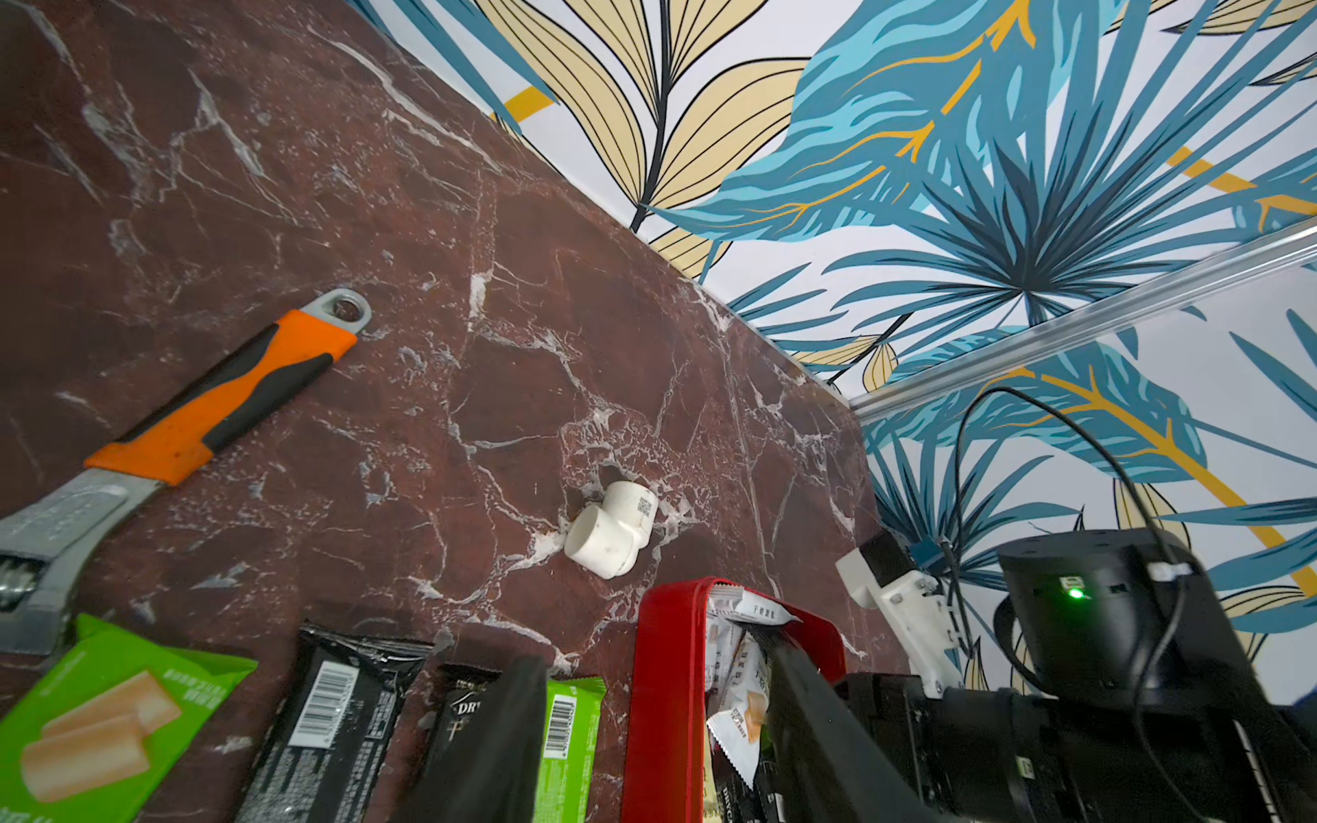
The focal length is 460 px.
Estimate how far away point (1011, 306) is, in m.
0.629
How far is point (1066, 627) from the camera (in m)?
0.208
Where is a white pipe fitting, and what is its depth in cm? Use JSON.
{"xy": [610, 529], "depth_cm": 28.8}
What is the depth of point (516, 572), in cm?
27.2
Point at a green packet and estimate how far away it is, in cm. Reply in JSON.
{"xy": [162, 693], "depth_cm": 15.7}
